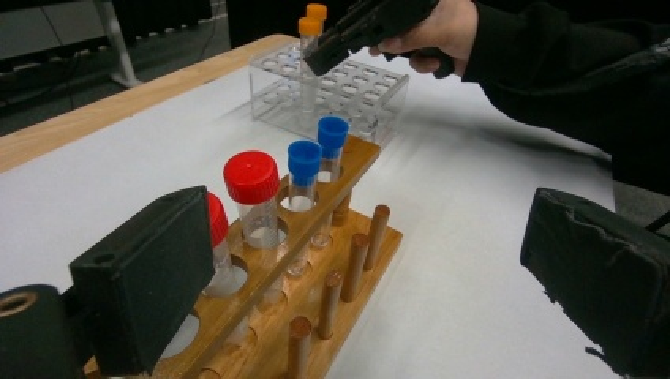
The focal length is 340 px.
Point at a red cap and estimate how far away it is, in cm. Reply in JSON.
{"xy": [250, 169], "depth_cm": 13.2}
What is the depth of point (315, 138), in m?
0.381
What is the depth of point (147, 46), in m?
2.132
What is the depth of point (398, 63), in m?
0.578
